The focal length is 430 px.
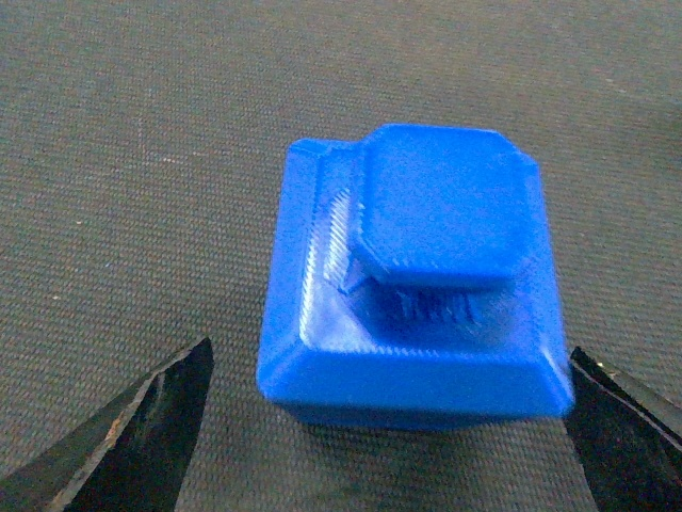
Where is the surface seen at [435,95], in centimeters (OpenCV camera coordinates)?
(3.5, -7.1, 17.8)

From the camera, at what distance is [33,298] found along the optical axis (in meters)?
0.133

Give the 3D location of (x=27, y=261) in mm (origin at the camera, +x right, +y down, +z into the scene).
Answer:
(-105, -1, 138)

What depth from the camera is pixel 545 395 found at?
6.5cm

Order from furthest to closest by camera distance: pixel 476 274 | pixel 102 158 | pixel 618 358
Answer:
pixel 102 158, pixel 618 358, pixel 476 274

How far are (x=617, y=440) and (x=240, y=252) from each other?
113 millimetres

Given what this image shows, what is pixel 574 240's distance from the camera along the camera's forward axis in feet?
0.492

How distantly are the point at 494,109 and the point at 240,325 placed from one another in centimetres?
13.2

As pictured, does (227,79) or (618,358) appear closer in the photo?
(618,358)

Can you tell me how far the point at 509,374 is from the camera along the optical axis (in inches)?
2.51

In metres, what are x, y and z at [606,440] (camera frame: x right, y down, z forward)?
(0.050, 0.034, 0.084)

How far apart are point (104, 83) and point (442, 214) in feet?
0.560

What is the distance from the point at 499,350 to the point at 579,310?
0.091 metres

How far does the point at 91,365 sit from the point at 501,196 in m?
0.122

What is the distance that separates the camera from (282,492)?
0.369ft

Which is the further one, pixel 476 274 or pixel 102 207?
pixel 102 207

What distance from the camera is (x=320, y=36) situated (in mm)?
191

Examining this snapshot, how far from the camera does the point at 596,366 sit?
88 millimetres

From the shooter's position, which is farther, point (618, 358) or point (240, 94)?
point (240, 94)

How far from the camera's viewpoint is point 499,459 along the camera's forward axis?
0.385 ft

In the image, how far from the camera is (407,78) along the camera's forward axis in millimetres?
182

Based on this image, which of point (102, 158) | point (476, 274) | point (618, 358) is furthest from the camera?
point (102, 158)
